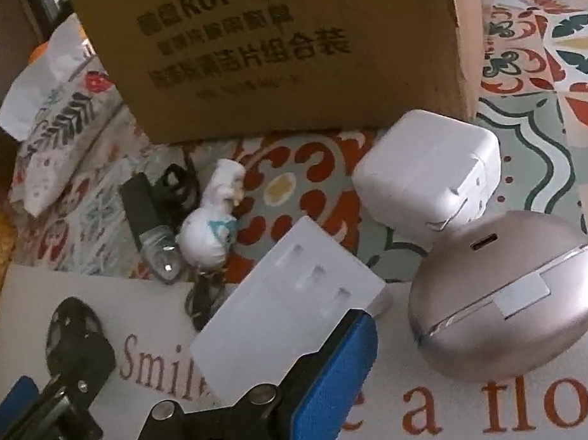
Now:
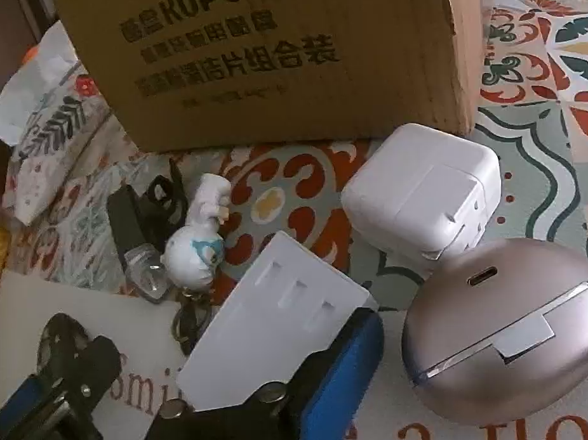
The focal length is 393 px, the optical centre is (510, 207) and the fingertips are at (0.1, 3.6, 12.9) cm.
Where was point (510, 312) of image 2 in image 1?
[509, 272]
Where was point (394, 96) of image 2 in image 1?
[400, 85]
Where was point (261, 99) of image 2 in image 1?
[275, 89]
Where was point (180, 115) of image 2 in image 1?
[194, 105]
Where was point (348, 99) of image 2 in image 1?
[357, 89]
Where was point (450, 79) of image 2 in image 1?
[454, 69]
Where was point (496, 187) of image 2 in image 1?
[497, 167]
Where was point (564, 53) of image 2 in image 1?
[560, 48]
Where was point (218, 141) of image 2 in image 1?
[231, 131]
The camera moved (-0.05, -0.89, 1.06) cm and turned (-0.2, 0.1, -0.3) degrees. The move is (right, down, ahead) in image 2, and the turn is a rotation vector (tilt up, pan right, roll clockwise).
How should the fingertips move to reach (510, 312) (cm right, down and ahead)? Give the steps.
Same point in image 1: (509, 272)
Lens distortion: small
With the camera's turn undone = (509, 272) rotated by (0.2, -0.1, 0.3) degrees = (508, 271)
Parallax in y = 271 - 312 = -41 px
Pixels from centre = 271 - 207 = 64 px
Depth = (focal length * move down - pixels from centre * move ahead) / parallax = (393 * (-0.89) - 64 * 1.06) / (-41) = (-349.77 - 67.84) / (-41) = -417.61 / (-41) = 10.2 cm
Right of the camera = (x - centre x) * depth / focal length = (510 - 510) * 10.2 / 393 = 0.0 cm
Down from the camera = (y - centre y) * depth / focal length = (312 - 207) * 10.2 / 393 = 2.7 cm
Offset = (right, down, depth) - fingertips = (0.0, 2.7, 10.2) - (0.1, 3.6, 12.9) = (-0.1, -0.9, -2.7) cm
Would the fingertips close on that exact spot? maybe
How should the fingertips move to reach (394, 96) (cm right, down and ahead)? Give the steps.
Same point in image 1: (400, 85)
Lens distortion: too large to triangulate
Estimated depth ~ 14.3 cm
Right of the camera ~ -4.5 cm
Down from the camera ~ -4.3 cm
Offset = (right, down, depth) - fingertips = (-4.5, -4.3, 14.3) - (0.1, 3.6, 12.9) = (-4.6, -7.9, 1.4) cm
Would the fingertips close on that exact spot? no
